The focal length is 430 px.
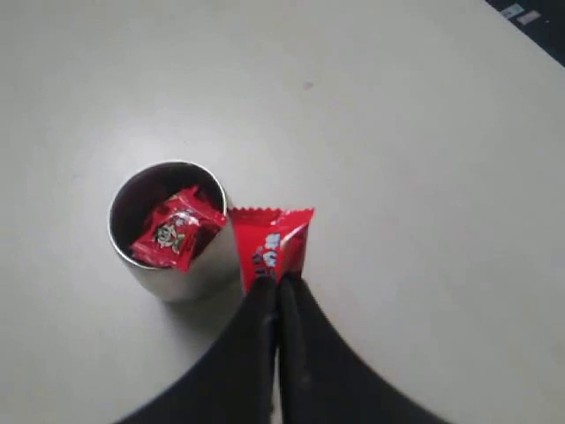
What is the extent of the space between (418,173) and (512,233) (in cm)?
7.5

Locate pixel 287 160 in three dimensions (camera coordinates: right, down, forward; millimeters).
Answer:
(5, -26, 345)

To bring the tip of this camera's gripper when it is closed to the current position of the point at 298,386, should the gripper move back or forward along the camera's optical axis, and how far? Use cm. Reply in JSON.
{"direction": "back", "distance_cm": 5.1}

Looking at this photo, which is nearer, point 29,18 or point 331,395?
point 331,395

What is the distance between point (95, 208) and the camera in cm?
33.5

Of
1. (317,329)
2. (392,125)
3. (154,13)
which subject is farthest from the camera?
(154,13)

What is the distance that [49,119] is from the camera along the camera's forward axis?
382 millimetres

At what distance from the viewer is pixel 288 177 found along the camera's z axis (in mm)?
337

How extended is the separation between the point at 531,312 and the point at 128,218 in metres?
0.256

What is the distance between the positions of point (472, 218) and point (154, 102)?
0.904ft

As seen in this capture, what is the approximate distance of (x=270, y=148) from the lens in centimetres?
35.1

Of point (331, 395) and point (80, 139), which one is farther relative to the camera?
point (80, 139)

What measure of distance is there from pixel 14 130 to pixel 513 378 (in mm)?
419

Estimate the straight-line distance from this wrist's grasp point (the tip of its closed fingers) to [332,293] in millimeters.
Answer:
178

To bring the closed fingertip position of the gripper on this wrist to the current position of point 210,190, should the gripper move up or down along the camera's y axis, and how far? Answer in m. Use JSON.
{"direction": "up", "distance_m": 0.034}

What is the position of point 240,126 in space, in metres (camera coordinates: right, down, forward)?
(-0.034, -0.056, 0.364)

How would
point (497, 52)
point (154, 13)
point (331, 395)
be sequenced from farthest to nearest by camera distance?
point (154, 13)
point (497, 52)
point (331, 395)

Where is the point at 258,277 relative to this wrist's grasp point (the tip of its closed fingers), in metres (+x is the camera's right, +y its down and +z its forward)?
(-0.005, -0.009, -0.004)

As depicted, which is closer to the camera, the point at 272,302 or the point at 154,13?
the point at 272,302

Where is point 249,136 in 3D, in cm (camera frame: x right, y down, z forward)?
(-2.6, -4.7, 35.9)

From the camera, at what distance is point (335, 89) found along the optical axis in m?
0.376

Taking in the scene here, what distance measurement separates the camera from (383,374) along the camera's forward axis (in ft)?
0.871

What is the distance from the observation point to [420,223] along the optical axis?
311 millimetres

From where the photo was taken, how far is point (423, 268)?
0.968ft

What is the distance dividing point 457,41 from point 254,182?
227mm

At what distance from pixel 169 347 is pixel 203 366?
0.741 ft

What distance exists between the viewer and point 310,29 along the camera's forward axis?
16.28 inches
